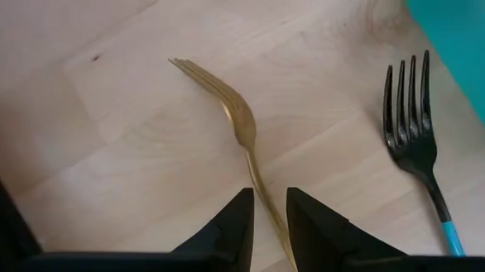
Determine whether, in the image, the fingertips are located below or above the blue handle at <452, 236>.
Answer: above
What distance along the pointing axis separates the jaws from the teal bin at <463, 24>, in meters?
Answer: 0.044 m
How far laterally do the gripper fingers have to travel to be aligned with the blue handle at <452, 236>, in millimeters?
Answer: right: 95 mm
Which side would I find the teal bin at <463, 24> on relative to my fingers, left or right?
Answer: right
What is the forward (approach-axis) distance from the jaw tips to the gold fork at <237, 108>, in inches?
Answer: 1.5 in
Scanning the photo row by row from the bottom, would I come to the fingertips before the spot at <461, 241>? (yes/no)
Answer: no
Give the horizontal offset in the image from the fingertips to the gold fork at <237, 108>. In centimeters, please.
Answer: left: 1.4 cm
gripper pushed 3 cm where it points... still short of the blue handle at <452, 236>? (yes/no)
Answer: no
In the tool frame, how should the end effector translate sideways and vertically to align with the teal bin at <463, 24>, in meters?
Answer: right: 0.094 m; up: 0.069 m
